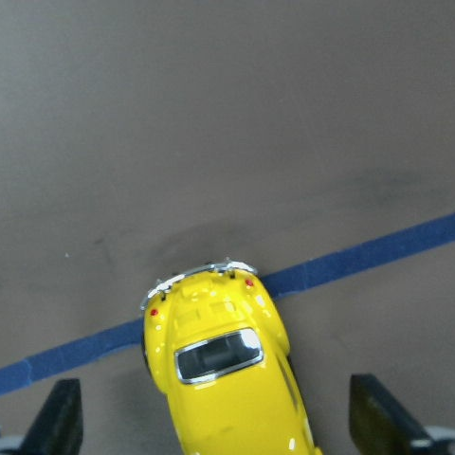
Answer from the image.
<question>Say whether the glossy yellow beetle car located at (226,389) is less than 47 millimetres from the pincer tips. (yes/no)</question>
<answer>yes</answer>
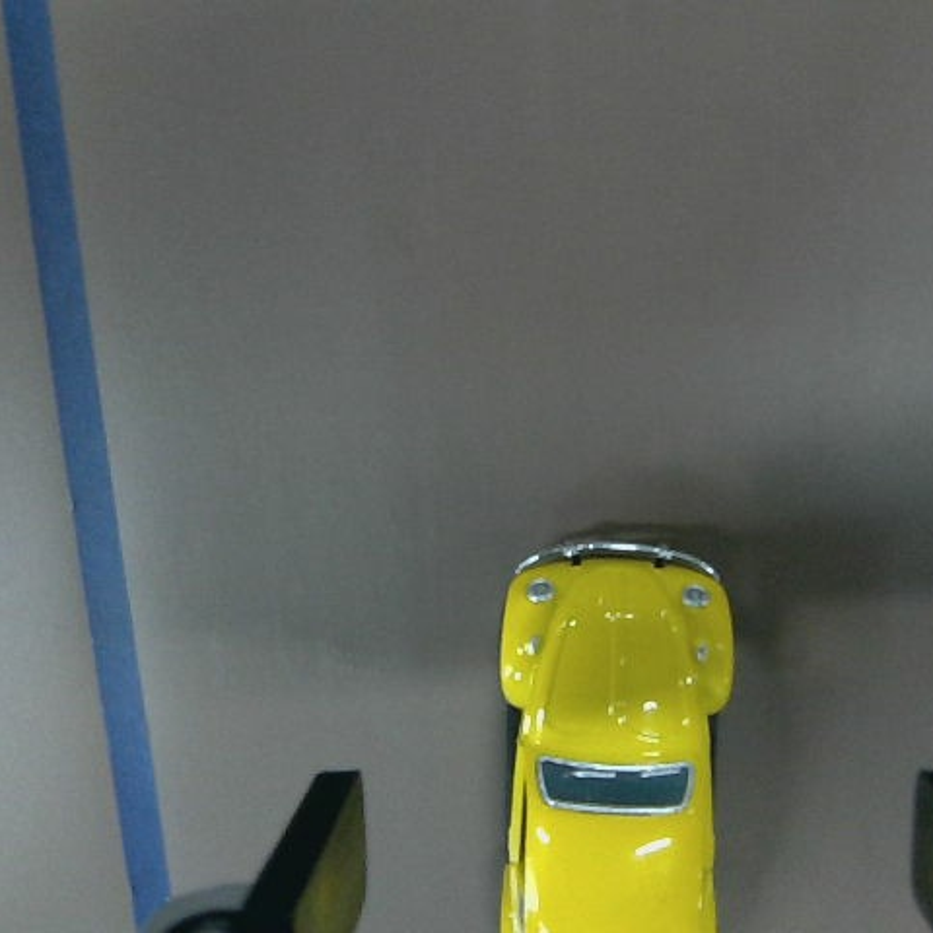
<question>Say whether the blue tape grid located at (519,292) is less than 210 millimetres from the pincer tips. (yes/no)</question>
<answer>yes</answer>
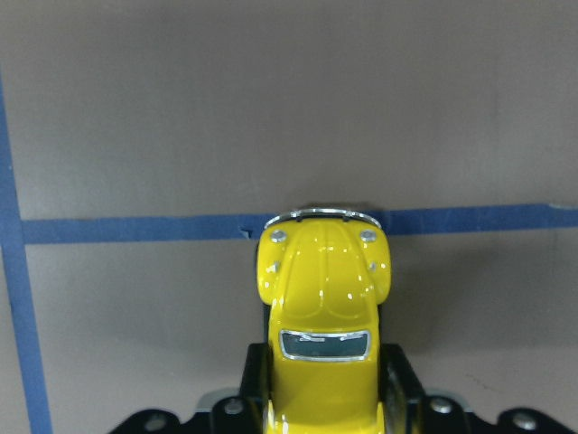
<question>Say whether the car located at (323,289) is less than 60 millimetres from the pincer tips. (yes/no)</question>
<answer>yes</answer>
